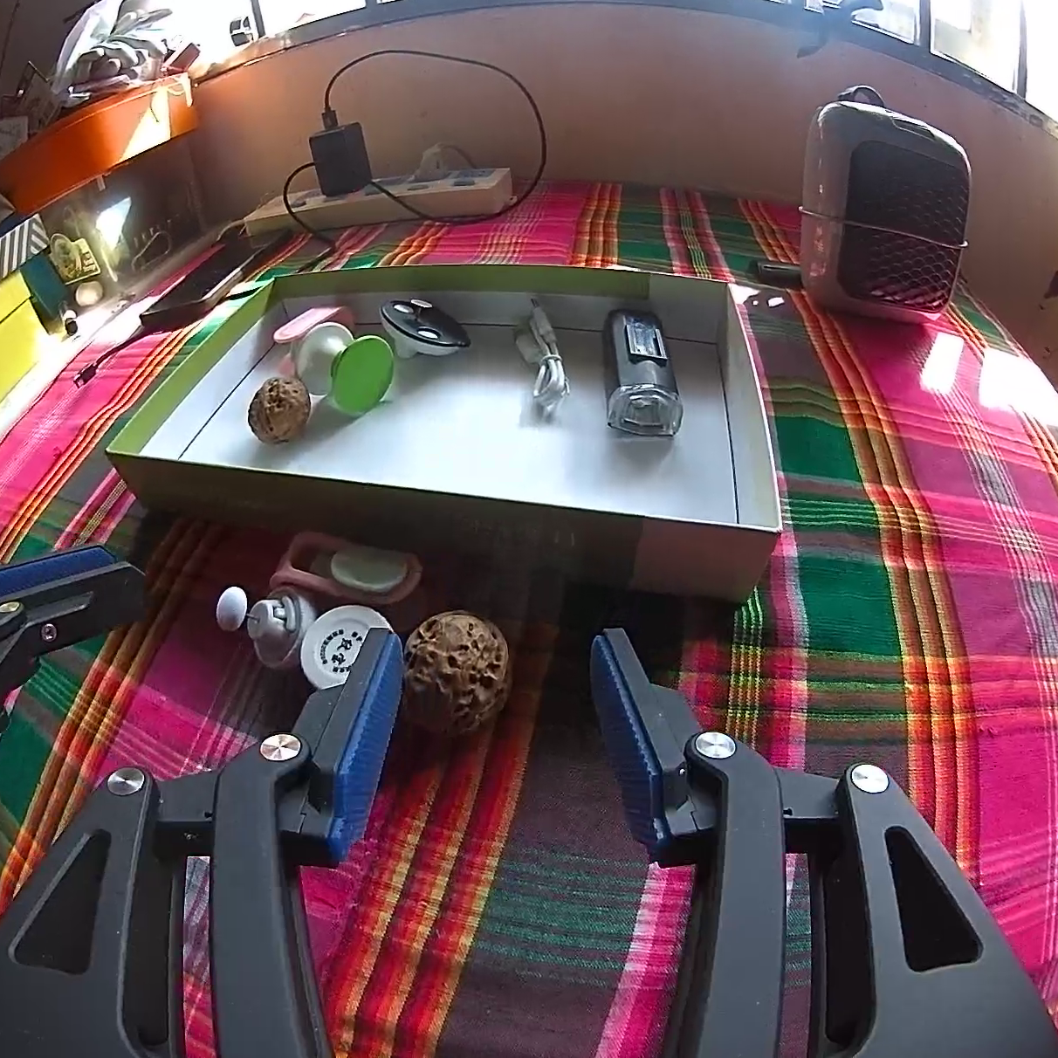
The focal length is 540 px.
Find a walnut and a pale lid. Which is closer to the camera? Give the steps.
Walnut: pixel (456, 675), depth ≈ 11.9 cm
Pale lid: pixel (356, 574), depth ≈ 14.6 cm
Comparison: 11.9 < 14.6
Closer: walnut
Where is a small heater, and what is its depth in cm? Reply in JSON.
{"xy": [884, 221], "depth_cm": 20.4}
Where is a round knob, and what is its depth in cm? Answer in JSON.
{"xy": [273, 618], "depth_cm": 14.0}
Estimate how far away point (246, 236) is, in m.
0.456
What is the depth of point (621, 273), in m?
0.224
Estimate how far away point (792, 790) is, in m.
0.067
